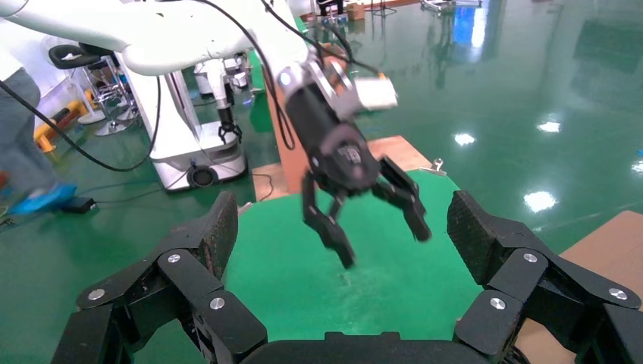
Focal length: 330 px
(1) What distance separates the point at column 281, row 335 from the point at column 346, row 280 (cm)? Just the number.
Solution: 16.6
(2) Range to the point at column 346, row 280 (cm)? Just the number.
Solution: 66.2
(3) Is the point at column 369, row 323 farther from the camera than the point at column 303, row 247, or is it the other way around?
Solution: point at column 303, row 247
